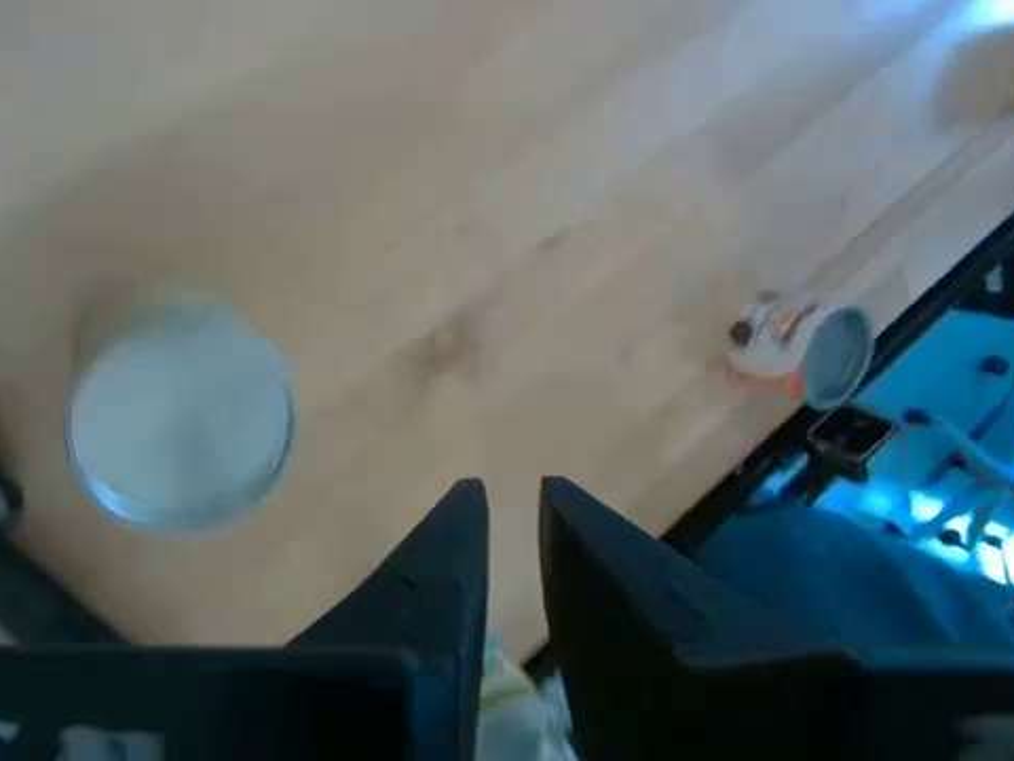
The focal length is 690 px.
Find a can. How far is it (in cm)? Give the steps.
Position in the image: (799, 337)
Edges: (742, 317), (864, 370)
Span in the image = √((864 - 742)² + (370 - 317)²) = 133 px
Actual span ≈ 8.3 cm
Depth = focal length × actual span / span in the image = 690 × 8.3 / 133 = 43.1 cm
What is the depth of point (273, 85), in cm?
27.9
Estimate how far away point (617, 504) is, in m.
0.451
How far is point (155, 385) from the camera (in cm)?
20.3
